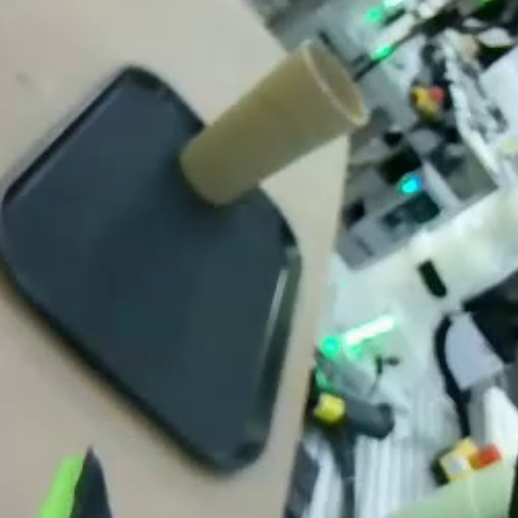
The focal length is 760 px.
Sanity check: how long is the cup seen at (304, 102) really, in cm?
Approx. 17.3 centimeters

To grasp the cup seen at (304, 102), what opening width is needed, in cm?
Approx. 6.9 centimeters

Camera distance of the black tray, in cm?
Approx. 57.5 centimeters

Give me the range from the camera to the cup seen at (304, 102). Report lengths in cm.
Approx. 60.7 centimeters

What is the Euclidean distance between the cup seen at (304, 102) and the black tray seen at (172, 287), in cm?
Approx. 18.3 centimeters

